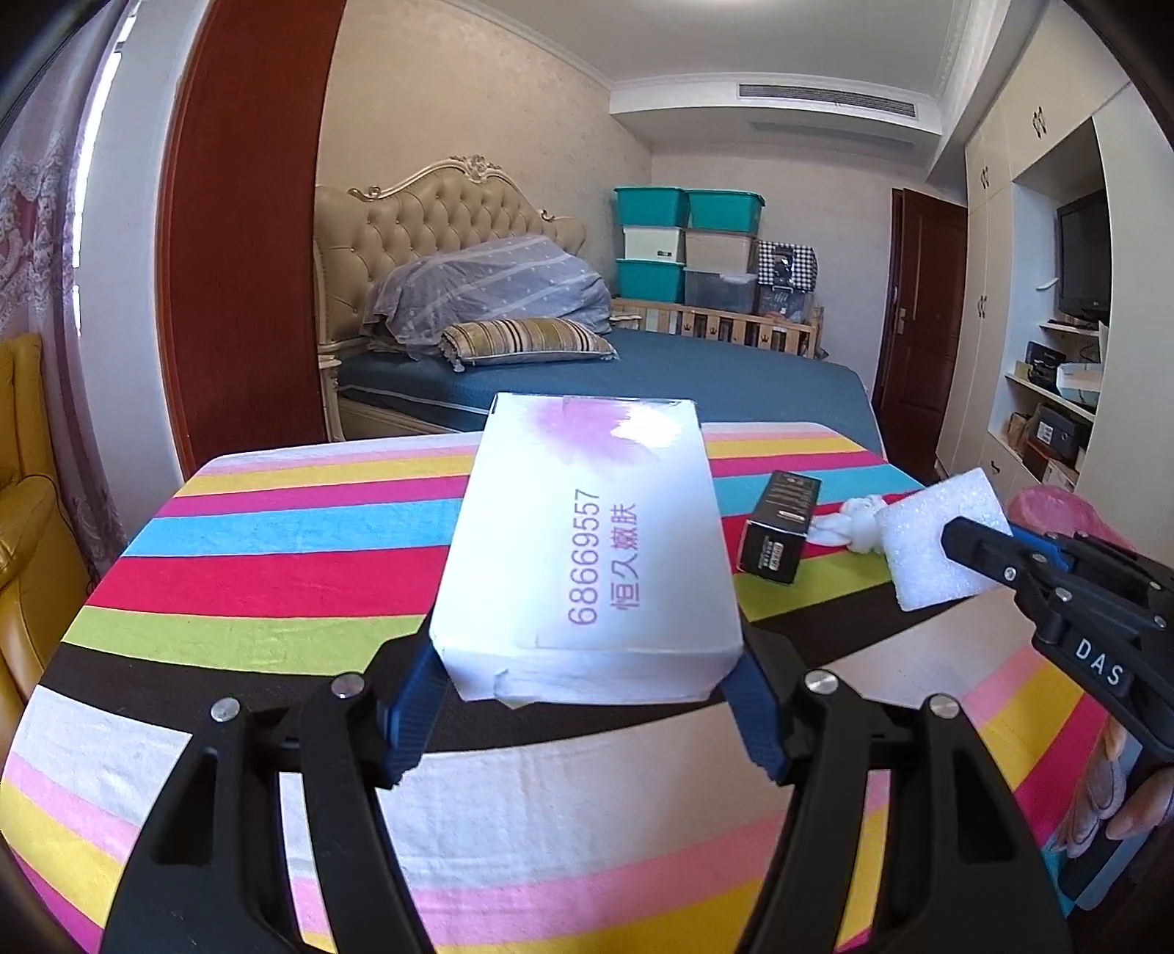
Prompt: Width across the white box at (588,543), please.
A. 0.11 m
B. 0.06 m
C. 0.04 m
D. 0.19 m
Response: B

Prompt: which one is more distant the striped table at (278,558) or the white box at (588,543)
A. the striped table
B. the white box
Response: A

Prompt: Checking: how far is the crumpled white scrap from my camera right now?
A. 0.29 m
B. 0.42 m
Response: A

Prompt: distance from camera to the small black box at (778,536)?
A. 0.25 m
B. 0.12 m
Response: A

